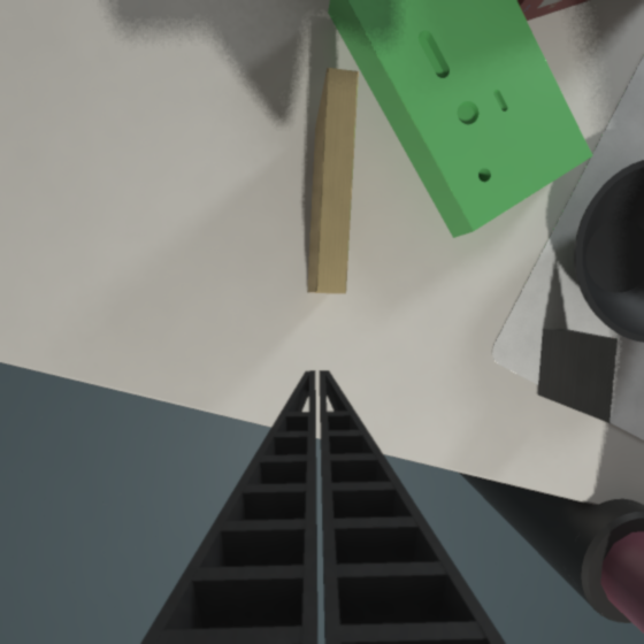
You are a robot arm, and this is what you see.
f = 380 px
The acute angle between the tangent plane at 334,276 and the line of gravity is 90 deg.
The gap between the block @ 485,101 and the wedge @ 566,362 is 9.4 cm.
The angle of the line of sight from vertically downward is 7 deg.
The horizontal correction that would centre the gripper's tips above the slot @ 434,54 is 19.3 cm.
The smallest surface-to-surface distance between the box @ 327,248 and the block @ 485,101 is 3.3 cm.
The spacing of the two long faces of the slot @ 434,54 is 0.9 cm.
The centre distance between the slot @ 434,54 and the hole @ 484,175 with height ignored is 7.9 cm.
